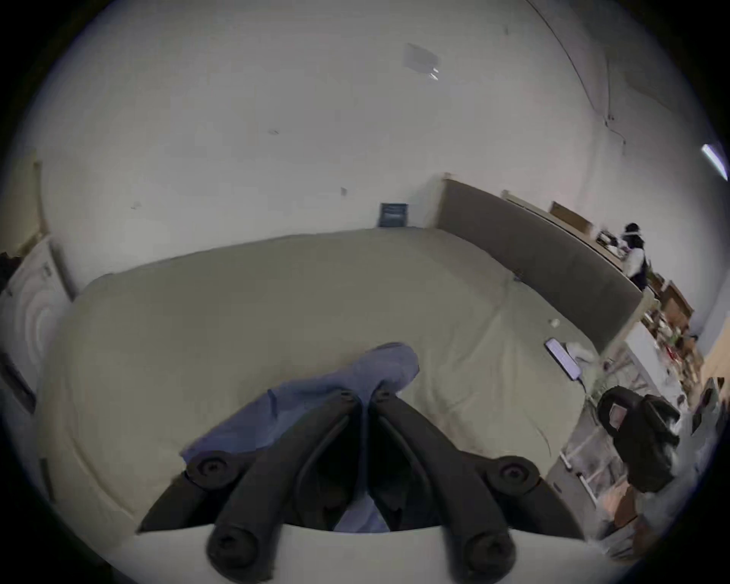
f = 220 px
Say the depth of the surface at x=294, y=267. (in centimeters) Approximately 72.5 cm.
Please determine how far apart the surface at x=294, y=267 and the surface at x=401, y=189 are. (in centimeters) approx 78.4 cm
Order the surface at x=487, y=286 and the surface at x=413, y=215 by distance to the camera: which is closest? The surface at x=487, y=286 is closest.
